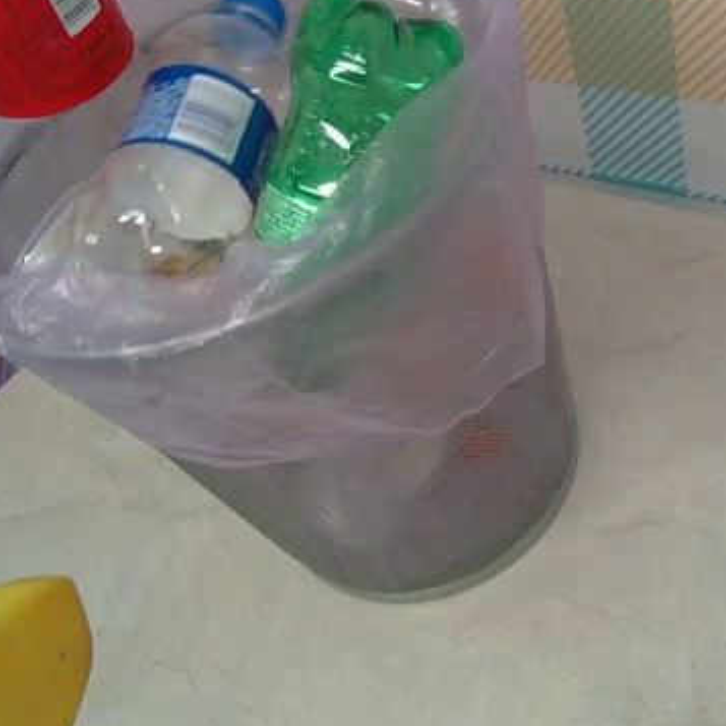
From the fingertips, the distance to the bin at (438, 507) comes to 315 mm.
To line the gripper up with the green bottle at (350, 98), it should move 43 mm to the left and 19 mm up.
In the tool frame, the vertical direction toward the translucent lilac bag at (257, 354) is down.
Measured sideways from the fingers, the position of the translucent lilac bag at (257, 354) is 74 mm to the left.
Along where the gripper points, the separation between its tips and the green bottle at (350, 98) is 203 mm.
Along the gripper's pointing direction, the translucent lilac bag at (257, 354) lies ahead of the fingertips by 167 mm.
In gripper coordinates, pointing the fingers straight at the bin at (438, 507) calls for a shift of 19 mm to the left and 191 mm down.
